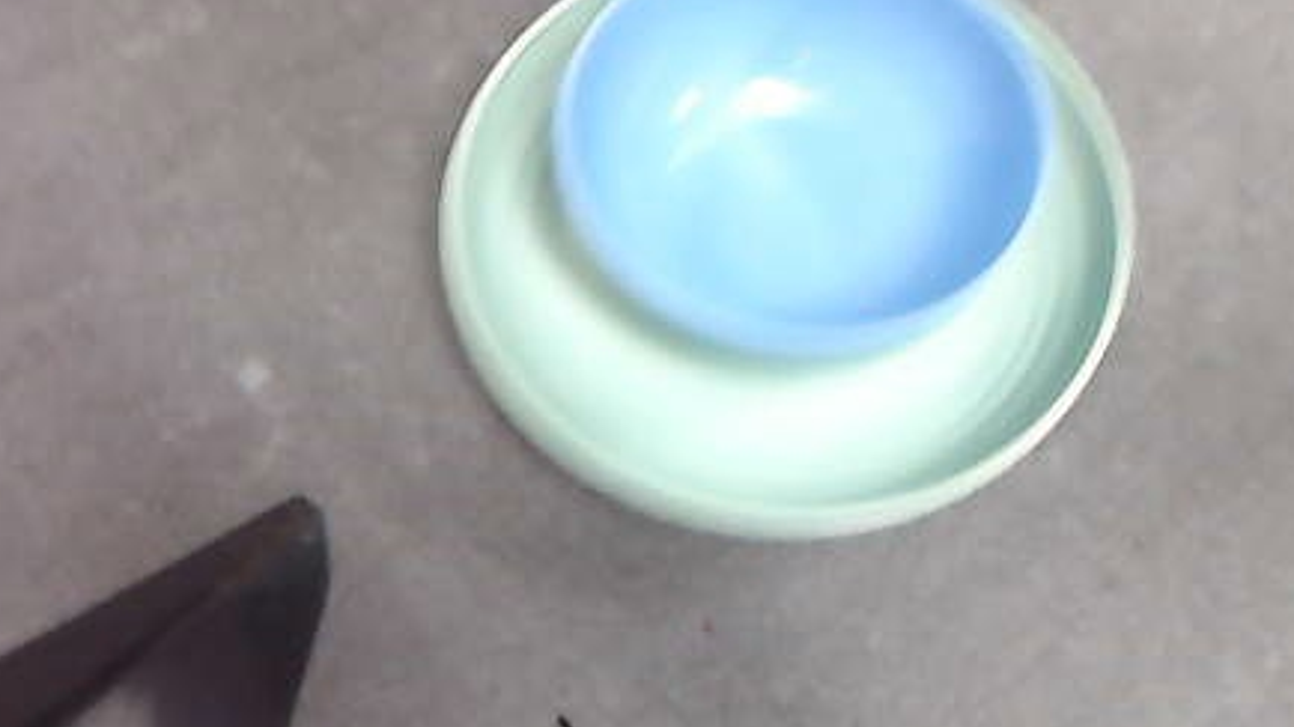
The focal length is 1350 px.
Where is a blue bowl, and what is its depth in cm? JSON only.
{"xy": [800, 120], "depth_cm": 46.3}
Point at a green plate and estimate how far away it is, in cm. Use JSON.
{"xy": [696, 433], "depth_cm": 38.2}
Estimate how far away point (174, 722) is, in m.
0.098
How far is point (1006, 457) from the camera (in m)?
0.378
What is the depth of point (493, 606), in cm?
35.8
